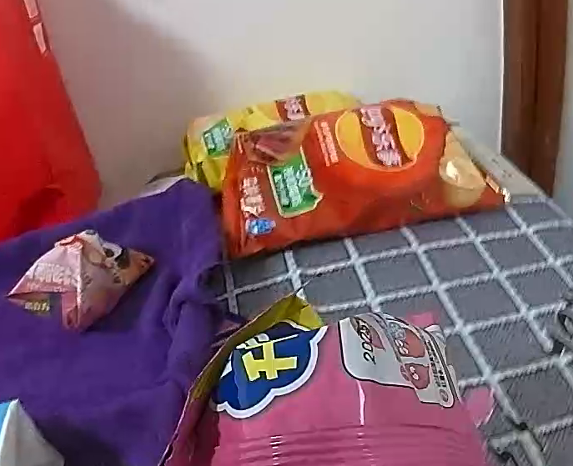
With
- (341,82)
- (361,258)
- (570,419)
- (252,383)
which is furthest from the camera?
(341,82)

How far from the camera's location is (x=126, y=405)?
22.4cm

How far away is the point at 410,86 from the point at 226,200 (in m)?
0.285

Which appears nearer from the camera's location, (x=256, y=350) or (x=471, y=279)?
(x=256, y=350)

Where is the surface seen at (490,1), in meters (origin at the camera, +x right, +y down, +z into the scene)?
(0.210, -0.272, 0.500)

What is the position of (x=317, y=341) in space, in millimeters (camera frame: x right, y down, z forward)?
(6, 21, 97)

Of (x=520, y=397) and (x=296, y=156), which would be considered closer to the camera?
(x=520, y=397)

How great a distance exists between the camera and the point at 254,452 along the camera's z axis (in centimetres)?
8.3

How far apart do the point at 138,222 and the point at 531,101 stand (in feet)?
1.435

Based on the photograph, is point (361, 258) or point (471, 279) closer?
point (471, 279)

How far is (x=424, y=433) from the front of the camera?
0.090m

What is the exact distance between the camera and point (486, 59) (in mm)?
536

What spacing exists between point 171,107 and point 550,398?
1.434 ft

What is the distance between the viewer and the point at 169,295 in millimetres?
333

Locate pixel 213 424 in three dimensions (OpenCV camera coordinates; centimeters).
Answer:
(-1.4, 3.4, 8.8)

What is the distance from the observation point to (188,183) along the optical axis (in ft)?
1.273

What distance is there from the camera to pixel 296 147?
0.363 m

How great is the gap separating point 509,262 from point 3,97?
391 mm

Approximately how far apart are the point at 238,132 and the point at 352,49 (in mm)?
182

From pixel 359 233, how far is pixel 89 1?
1.133ft

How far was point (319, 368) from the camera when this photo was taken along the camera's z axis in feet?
0.304

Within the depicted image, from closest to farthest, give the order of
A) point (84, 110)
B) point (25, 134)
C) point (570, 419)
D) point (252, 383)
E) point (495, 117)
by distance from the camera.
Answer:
point (252, 383)
point (570, 419)
point (25, 134)
point (84, 110)
point (495, 117)

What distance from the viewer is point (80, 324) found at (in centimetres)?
30.7
